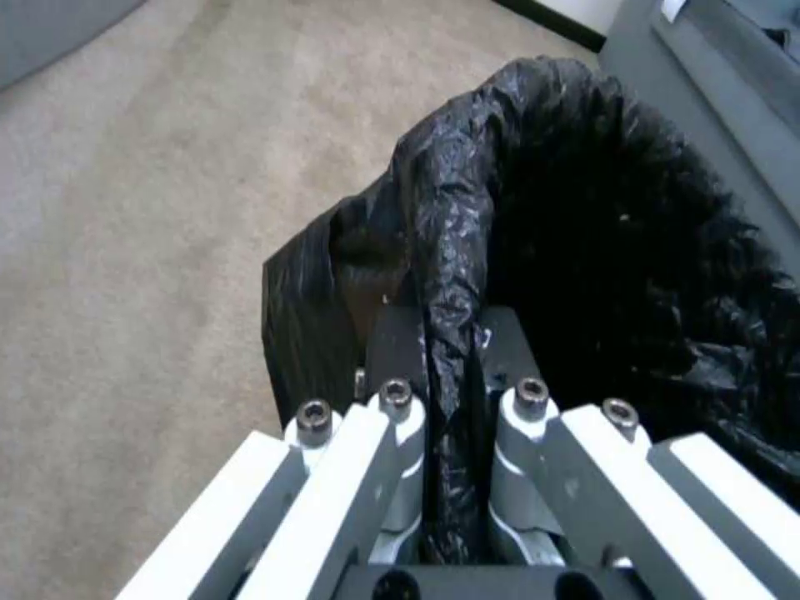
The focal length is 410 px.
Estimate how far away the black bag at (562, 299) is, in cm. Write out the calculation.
True size: about 23.1 cm
Endpoints: (264, 350), (774, 263)
Apparent size = sqrt((774 - 264)^2 + (350 - 263)^2) = 517 px
Distance from the camera = focal length * true size / apparent size = 410 * 23.1 / 517 = 18.3 cm
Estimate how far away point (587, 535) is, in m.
0.063
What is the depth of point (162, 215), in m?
0.530
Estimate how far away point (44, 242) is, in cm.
46.0
